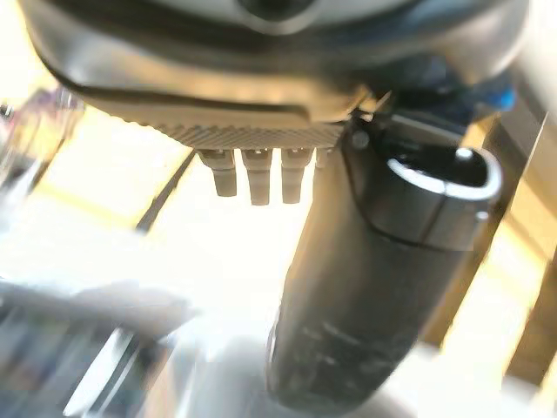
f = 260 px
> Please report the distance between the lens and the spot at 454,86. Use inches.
Close to 2.0 inches.
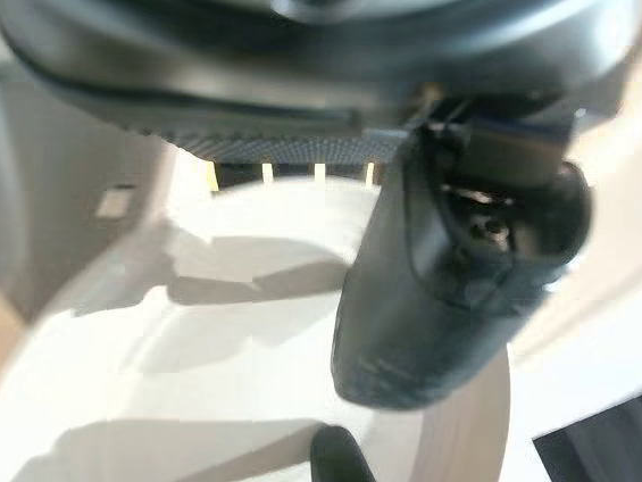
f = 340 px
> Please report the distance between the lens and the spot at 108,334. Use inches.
Close to 4.2 inches.
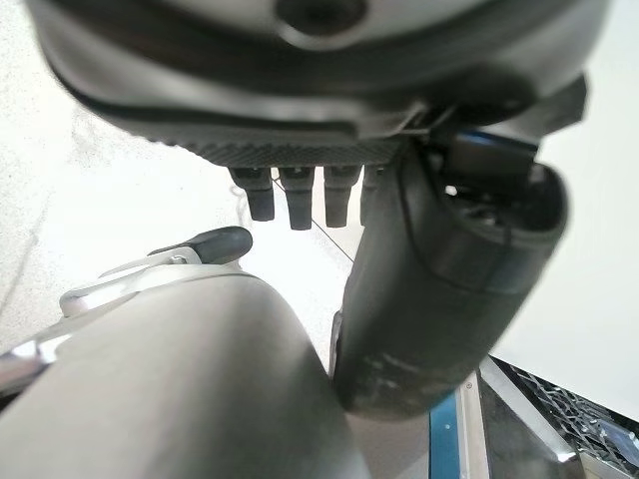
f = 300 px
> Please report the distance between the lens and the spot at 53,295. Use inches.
Close to 24.4 inches.
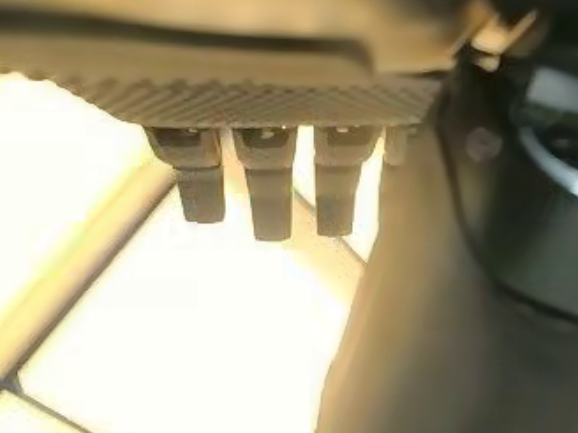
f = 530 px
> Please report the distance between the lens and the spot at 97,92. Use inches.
Close to 2.8 inches.
